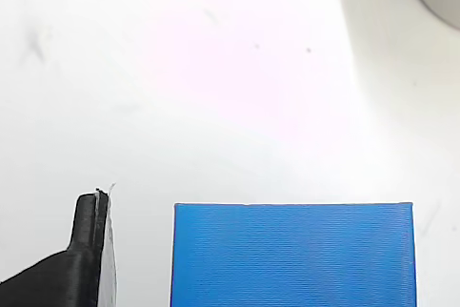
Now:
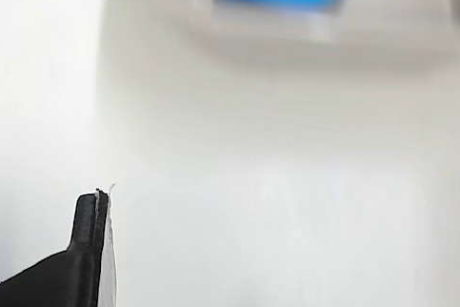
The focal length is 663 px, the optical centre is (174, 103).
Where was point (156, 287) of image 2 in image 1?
[432, 209]
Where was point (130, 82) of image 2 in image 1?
[360, 22]
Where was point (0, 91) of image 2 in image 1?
[229, 35]
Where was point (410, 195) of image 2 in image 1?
out of view
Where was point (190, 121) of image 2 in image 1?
[423, 54]
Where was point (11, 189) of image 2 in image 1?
[266, 130]
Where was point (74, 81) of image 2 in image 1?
[307, 23]
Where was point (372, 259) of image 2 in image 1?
out of view
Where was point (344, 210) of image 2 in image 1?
out of view
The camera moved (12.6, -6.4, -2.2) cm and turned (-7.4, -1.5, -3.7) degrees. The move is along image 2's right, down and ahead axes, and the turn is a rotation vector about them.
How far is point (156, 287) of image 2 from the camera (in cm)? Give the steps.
Same point in image 1: (432, 209)
Lens distortion: too large to triangulate
Depth ≈ 28.8 cm
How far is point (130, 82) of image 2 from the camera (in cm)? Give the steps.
Same point in image 1: (360, 22)
Lens distortion: too large to triangulate
Depth ≈ 32.7 cm
